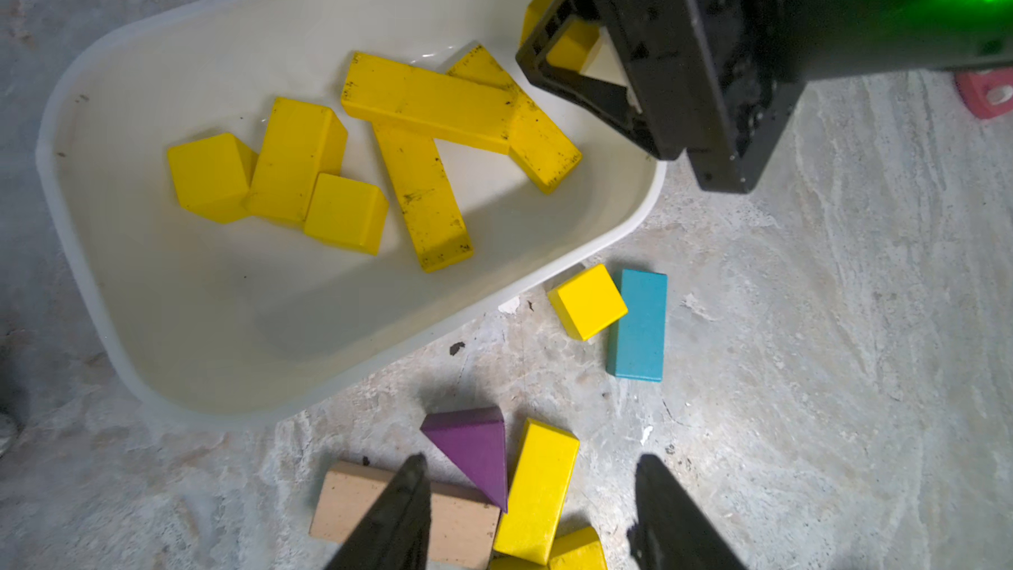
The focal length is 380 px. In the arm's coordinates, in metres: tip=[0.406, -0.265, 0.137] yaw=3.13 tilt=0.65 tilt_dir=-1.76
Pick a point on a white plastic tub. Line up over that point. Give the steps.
White plastic tub: at (234, 318)
Where the gripper would land: (503, 387)
Offset right in the picture ≈ -0.141 m
Offset up in the picture ≈ 0.037 m
Picture right, in the arm's axes = (cos(yaw), sin(yaw)) = (cos(3.13), sin(3.13)) = (-1.000, 0.012)
Picture up, in the arm's axes = (-sin(yaw), cos(yaw)) = (-0.012, -1.000)
Move = offset right * picture right + offset up * picture up = -0.141 * (-1.000, 0.012) + 0.037 * (-0.012, -1.000) = (0.141, -0.039) m
Goal = tip + move = (0.406, -0.265) + (0.141, -0.039) = (0.547, -0.304) m
Length of the move = sqrt(0.141^2 + (-0.039)^2) = 0.146 m
Already lined up (within 0.02 m)? 0.146 >= 0.02, so no
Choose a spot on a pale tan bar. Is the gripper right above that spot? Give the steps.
Pale tan bar: at (349, 498)
Where the gripper would land: (503, 387)
Offset right in the picture ≈ -0.077 m
Offset up in the picture ≈ -0.046 m
Picture right, in the arm's axes = (cos(yaw), sin(yaw)) = (cos(3.13), sin(3.13)) = (-1.000, 0.012)
Picture up, in the arm's axes = (-sin(yaw), cos(yaw)) = (-0.012, -1.000)
Move = offset right * picture right + offset up * picture up = -0.077 * (-1.000, 0.012) + (-0.046) * (-0.012, -1.000) = (0.078, 0.045) m
Goal = tip + move = (0.406, -0.265) + (0.078, 0.045) = (0.484, -0.220) m
Length of the move = sqrt(0.078^2 + 0.045^2) = 0.090 m
Lined up (within 0.02 m)? 0.090 >= 0.02, so no
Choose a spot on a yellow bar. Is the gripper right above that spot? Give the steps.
Yellow bar: at (539, 487)
Where the gripper would land: (503, 387)
Offset right in the picture ≈ 0.019 m
Offset up in the picture ≈ -0.047 m
Picture right, in the arm's axes = (cos(yaw), sin(yaw)) = (cos(3.13), sin(3.13)) = (-1.000, 0.012)
Picture up, in the arm's axes = (-sin(yaw), cos(yaw)) = (-0.012, -1.000)
Move = offset right * picture right + offset up * picture up = 0.019 * (-1.000, 0.012) + (-0.047) * (-0.012, -1.000) = (-0.018, 0.047) m
Goal = tip + move = (0.406, -0.265) + (-0.018, 0.047) = (0.388, -0.218) m
Length of the move = sqrt((-0.018)^2 + 0.047^2) = 0.050 m
Lined up (within 0.02 m)? 0.050 >= 0.02, so no
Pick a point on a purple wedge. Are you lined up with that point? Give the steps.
Purple wedge: at (475, 447)
Where the gripper would land: (503, 387)
Offset right in the picture ≈ -0.016 m
Offset up in the picture ≈ -0.022 m
Picture right, in the arm's axes = (cos(yaw), sin(yaw)) = (cos(3.13), sin(3.13)) = (-1.000, 0.012)
Picture up, in the arm's axes = (-sin(yaw), cos(yaw)) = (-0.012, -1.000)
Move = offset right * picture right + offset up * picture up = -0.016 * (-1.000, 0.012) + (-0.022) * (-0.012, -1.000) = (0.016, 0.022) m
Goal = tip + move = (0.406, -0.265) + (0.016, 0.022) = (0.422, -0.243) m
Length of the move = sqrt(0.016^2 + 0.022^2) = 0.027 m
Lined up (within 0.02 m)? 0.027 >= 0.02, so no
